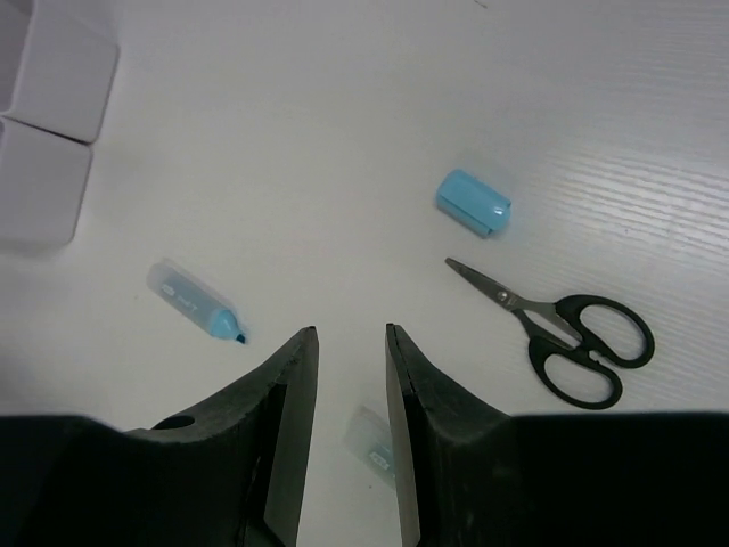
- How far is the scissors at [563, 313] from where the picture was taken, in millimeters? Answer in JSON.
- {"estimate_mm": 242}
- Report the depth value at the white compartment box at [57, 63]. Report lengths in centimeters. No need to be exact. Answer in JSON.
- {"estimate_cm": 35}
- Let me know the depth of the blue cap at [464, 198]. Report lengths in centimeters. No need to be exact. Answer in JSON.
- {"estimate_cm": 25}
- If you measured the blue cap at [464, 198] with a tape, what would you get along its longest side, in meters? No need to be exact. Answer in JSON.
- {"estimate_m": 0.04}
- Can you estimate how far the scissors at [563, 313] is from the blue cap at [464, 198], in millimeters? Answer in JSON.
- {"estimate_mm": 83}
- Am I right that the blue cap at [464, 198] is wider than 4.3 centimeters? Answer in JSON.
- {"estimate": false}
